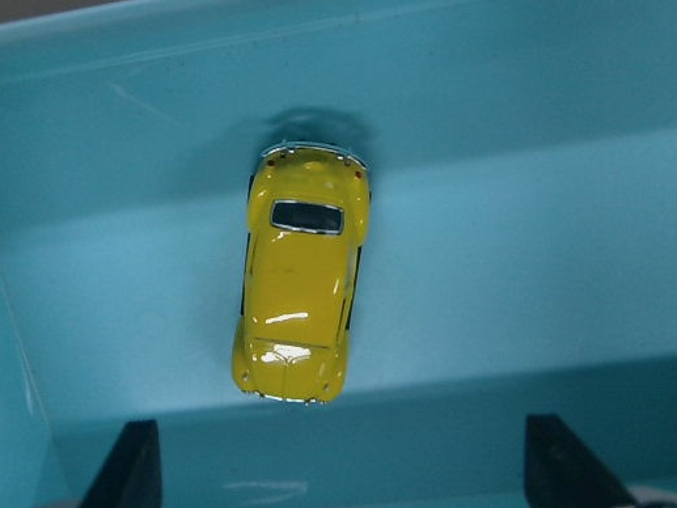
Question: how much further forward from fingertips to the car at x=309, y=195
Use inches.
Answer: 2.2 inches

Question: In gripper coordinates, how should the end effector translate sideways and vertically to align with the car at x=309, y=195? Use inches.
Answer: left by 0.3 inches; up by 2.3 inches

